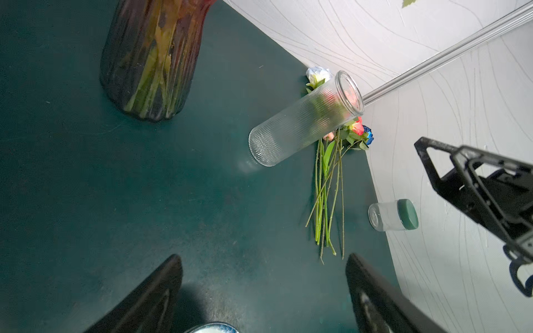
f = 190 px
<question>The vase at (154, 36), left or right of the fingertips, and how much, in mm?</question>
<answer>Measured left/right from the fingertips, the vase at (154, 36) sits 107 millimetres to the left.</answer>
<question>I'd like to know the vertical offset, gripper frame, from my fingers' line to the vase at (154, 36). (Unit: mm)</question>
<answer>In the gripper's frame, the vase at (154, 36) sits relative to its pointing line, up or down, at 108 millimetres up.</answer>
<question>In this picture, how far from the camera is the vase at (154, 36), in mm?</question>
<answer>From the viewpoint of this photo, the vase at (154, 36) is 182 millimetres away.</answer>
